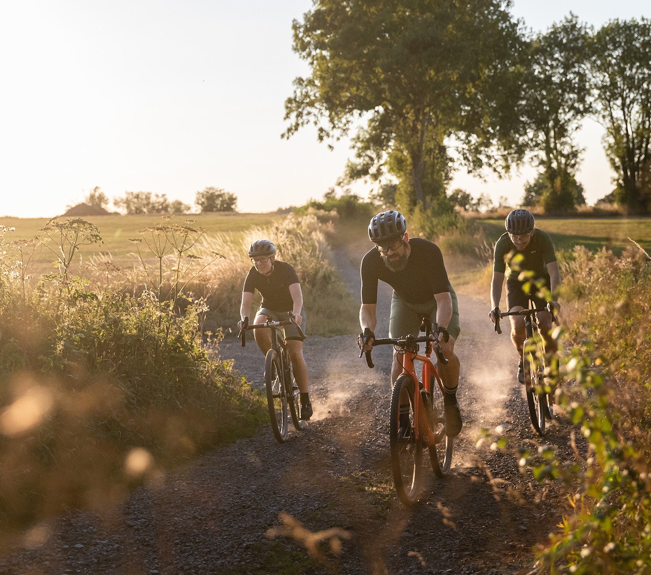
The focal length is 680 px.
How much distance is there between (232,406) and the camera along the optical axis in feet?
26.9

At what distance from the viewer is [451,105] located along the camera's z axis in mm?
34250

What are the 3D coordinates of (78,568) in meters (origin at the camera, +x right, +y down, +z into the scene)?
(-1.64, 1.86, 4.55)

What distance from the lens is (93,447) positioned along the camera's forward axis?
624cm

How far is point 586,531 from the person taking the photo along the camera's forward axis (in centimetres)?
283

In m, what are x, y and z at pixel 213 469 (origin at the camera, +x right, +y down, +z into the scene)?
(-1.09, 1.77, 6.68)

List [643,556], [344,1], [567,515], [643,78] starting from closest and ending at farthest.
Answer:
[643,556] < [567,515] < [344,1] < [643,78]

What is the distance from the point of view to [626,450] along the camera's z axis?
261cm

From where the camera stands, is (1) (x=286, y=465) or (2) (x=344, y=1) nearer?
(1) (x=286, y=465)

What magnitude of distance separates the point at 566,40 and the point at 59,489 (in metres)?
61.1

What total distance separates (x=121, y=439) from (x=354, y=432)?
2.64 meters

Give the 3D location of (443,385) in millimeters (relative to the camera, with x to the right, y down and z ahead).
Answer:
(1065, 885, 6207)

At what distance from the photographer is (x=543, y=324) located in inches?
283

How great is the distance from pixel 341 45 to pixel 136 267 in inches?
815

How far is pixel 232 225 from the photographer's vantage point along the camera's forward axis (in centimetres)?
4594

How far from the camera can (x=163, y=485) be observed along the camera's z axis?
6.15 meters

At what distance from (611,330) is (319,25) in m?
28.6

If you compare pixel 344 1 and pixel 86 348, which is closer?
pixel 86 348

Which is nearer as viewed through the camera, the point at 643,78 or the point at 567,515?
the point at 567,515

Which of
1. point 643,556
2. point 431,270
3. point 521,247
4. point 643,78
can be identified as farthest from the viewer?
point 643,78

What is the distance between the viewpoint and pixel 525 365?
730cm

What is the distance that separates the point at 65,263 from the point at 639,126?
61.1m

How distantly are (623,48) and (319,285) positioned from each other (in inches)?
1964
